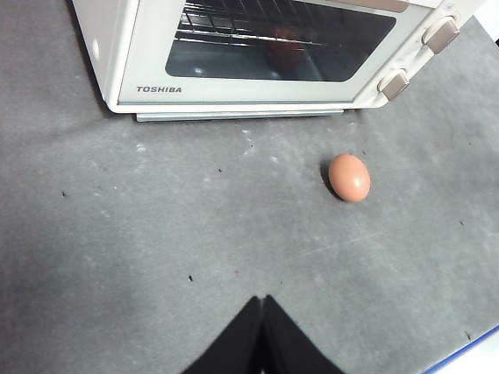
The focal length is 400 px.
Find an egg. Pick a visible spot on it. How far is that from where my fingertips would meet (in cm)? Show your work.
Where the fingertips would meet: pixel (265, 306), depth ≈ 12.3 cm
Egg: pixel (348, 174), depth ≈ 45.2 cm
Ahead = object depth − fingertip depth = 45.2 − 12.3 = 32.9 cm
Right of the fingertips ≈ 9.7 cm
Down from the fingertips ≈ -7.1 cm
Total distance = √(ahead² + right² + down²) = √(32.9² + 9.7² + (-7.1)²) = 35.0 cm
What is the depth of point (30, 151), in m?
0.333
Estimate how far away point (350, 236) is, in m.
0.448
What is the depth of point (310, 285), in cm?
39.2
